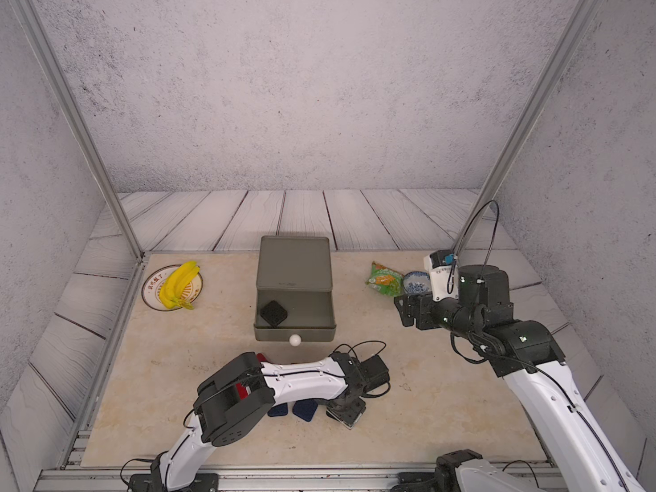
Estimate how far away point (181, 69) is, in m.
0.82
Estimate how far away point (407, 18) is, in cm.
74.7
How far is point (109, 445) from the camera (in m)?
0.82
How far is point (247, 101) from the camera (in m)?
0.88
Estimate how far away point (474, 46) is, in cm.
78.7
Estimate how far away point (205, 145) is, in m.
0.97
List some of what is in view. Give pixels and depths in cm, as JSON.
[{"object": "green snack packet", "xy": [389, 281], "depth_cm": 108.9}, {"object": "yellow toy banana bunch", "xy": [172, 293], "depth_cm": 105.1}]
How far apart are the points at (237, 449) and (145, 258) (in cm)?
76.9
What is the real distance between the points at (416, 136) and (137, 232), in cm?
95.8
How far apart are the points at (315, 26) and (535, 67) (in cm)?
54.6
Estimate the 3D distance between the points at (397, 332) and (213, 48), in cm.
90.6
